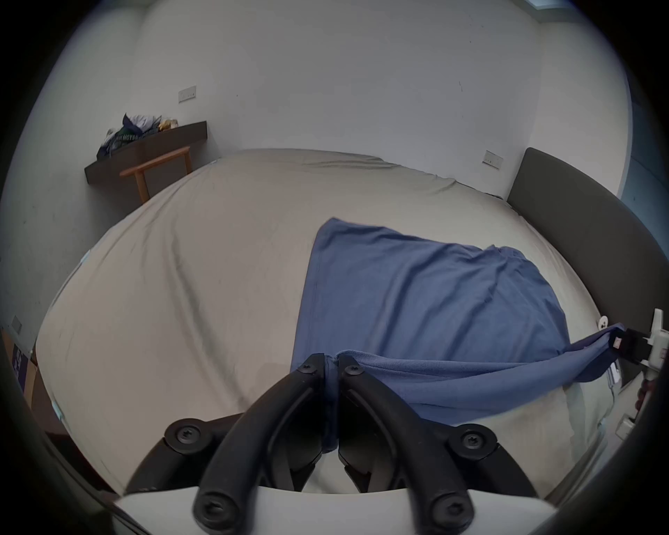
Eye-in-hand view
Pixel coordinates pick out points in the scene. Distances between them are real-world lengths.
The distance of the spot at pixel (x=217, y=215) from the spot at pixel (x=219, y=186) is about 22.5 cm.
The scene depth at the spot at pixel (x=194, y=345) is 20.2 cm.
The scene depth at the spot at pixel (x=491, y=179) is 105.4 cm.
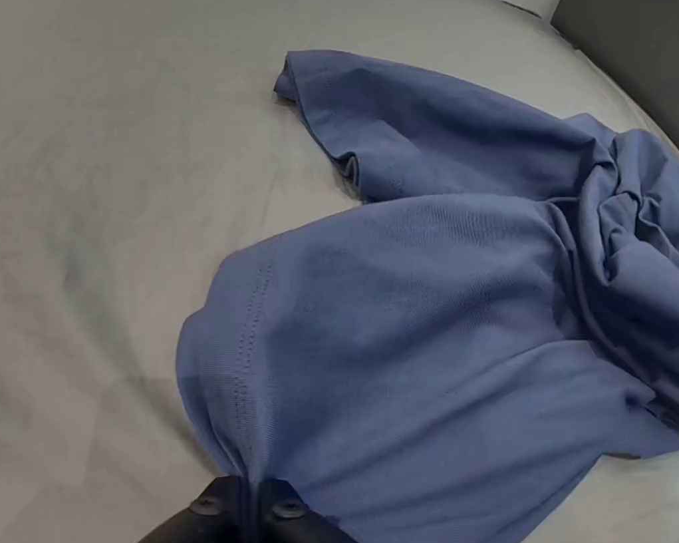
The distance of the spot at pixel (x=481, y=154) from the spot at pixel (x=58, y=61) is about 31.9 cm.
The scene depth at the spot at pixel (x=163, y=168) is 17.5 cm.
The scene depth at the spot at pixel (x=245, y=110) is 22.1 cm.
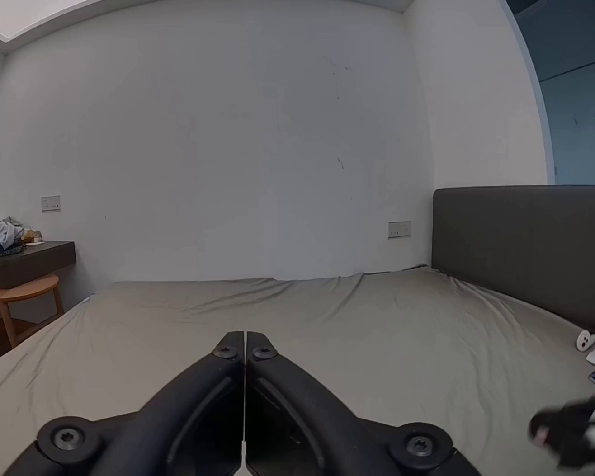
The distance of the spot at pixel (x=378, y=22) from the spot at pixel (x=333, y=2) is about 34.7 cm.
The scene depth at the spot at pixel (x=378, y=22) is 135.1 cm.
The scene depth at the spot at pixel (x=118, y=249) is 121.2 cm.
